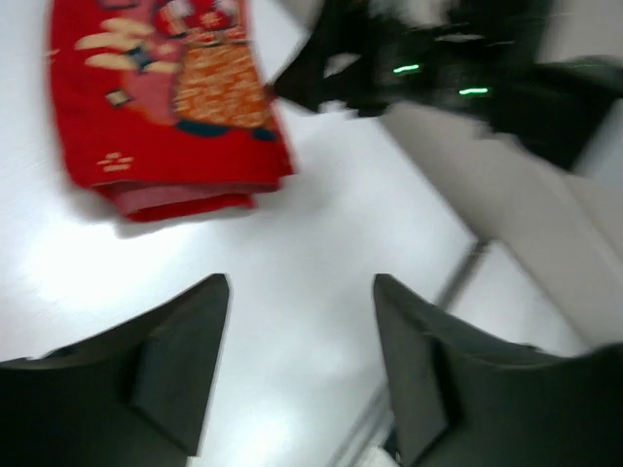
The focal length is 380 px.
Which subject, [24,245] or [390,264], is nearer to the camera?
[24,245]

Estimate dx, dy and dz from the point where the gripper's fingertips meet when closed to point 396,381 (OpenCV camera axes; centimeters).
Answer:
(3.0, 2.6, -3.7)

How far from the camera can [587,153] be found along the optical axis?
23.0 cm

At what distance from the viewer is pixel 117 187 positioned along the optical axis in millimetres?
350

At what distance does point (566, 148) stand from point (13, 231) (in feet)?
1.434

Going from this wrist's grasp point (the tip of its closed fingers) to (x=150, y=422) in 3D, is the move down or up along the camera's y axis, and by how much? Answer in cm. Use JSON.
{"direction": "down", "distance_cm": 2.4}

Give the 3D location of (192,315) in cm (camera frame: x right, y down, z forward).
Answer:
(-3.5, 2.2, 10.9)

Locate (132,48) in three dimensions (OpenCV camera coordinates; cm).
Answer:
(-18.7, -19.7, 38.8)

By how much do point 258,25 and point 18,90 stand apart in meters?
0.317

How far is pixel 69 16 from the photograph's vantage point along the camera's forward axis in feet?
1.217

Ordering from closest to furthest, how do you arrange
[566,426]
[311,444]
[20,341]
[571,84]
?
[566,426] < [571,84] < [20,341] < [311,444]

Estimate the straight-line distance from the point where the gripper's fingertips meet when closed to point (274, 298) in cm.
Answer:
28.5

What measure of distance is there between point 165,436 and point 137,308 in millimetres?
303

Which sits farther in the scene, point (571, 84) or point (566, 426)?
point (571, 84)

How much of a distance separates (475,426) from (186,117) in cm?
40.1

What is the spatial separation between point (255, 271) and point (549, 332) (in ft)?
1.660

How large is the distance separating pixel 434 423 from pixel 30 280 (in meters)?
0.369

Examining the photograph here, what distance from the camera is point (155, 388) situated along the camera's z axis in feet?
0.276

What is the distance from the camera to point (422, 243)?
56.0 cm

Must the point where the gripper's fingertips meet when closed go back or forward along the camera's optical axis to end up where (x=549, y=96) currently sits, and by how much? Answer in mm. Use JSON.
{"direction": "forward", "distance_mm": 78}

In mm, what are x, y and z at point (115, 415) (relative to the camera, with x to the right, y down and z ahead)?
(-36, 32, 68)

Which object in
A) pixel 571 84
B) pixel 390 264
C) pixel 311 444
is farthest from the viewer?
pixel 390 264

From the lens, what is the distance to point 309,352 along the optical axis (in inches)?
16.79

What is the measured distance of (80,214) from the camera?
0.361m

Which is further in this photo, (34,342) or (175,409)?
(34,342)

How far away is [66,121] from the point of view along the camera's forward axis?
1.114 feet

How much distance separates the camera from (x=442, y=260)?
56.9 cm
